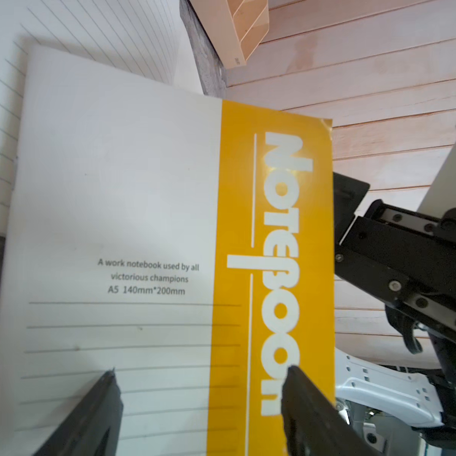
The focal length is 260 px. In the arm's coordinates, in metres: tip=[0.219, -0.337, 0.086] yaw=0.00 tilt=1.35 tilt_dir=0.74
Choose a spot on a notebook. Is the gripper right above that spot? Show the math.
Notebook: at (167, 279)
Where the gripper would land: (171, 375)
Gap right in the picture ~ -0.004 m
Gap up in the picture ~ 0.034 m
Picture right, in the arm's axes = (cos(yaw), sin(yaw)) = (cos(0.00), sin(0.00)) = (1.000, 0.000)
Picture up, in the arm's axes = (-sin(yaw), cos(yaw)) = (0.000, 1.000)
Move = gap right * picture right + gap up * picture up = -0.004 * (1.000, 0.000) + 0.034 * (0.000, 1.000) = (-0.004, 0.034) m
New position = tip + move = (0.219, -0.337) + (-0.004, 0.034) = (0.215, -0.303) m
Length of the move = sqrt((-0.004)**2 + 0.034**2) = 0.034 m
Lined up (within 0.02 m)? 0.034 >= 0.02, so no
